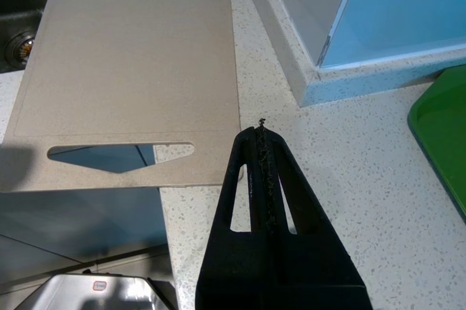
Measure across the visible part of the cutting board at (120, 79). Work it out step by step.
Physical size ≈ 25.0 cm
Endpoints: (21, 83), (235, 76)
Size in pixels = √((235 − 21)² + (83 − 76)²) = 214 px
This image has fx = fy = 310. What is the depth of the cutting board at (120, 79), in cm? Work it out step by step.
Distance from the camera = focal length × physical size ÷ size in pixels = 310 × 25.0 ÷ 214 = 36.2 cm
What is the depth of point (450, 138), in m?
0.352
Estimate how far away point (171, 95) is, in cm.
35.8
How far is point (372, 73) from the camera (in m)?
0.337
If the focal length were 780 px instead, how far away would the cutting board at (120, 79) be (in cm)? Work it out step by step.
Distance from the camera = focal length × physical size ÷ size in pixels = 780 × 25.0 ÷ 214 = 91.1 cm
